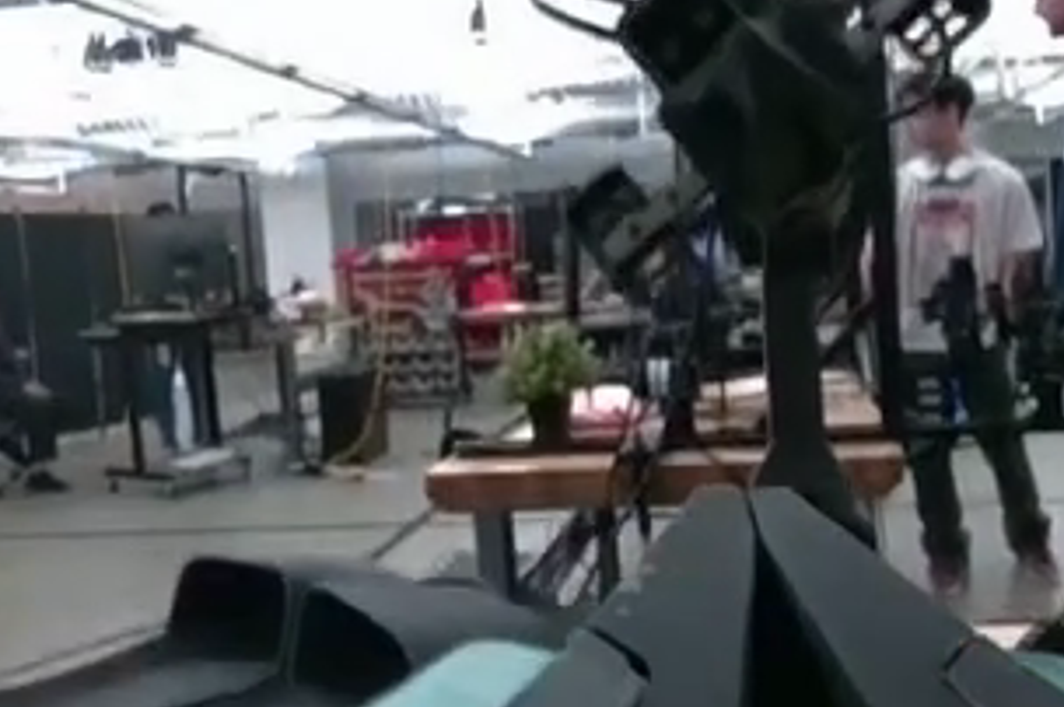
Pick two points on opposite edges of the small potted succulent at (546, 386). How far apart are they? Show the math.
Actual size ~ 15.9 cm
Edge pixels: (520, 402), (593, 360)
Size in pixels = sqrt((593 - 520)**2 + (402 - 360)**2) = 84 px
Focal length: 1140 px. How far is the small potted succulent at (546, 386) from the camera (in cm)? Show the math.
Depth = focal length * actual size / size in pixels = 1140 * 15.9 / 84 = 215.8 cm
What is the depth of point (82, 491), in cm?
557.1
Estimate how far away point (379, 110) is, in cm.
557.2
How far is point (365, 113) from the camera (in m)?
5.59
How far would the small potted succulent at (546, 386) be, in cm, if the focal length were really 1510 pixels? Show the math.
Depth = focal length * actual size / size in pixels = 1510 * 15.9 / 84 = 285.8 cm
